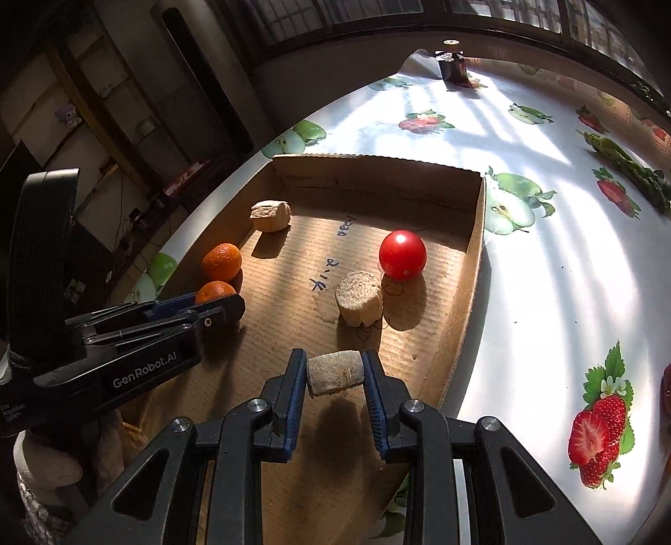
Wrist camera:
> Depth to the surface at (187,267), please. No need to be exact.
It's about 20 centimetres away.
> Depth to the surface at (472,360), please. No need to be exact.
It's about 13 centimetres away.
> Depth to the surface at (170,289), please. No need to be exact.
It's about 19 centimetres away.
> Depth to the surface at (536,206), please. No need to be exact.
It's about 16 centimetres away.
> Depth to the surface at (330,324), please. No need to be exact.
It's about 16 centimetres away.
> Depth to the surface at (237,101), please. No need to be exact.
It's about 129 centimetres away.
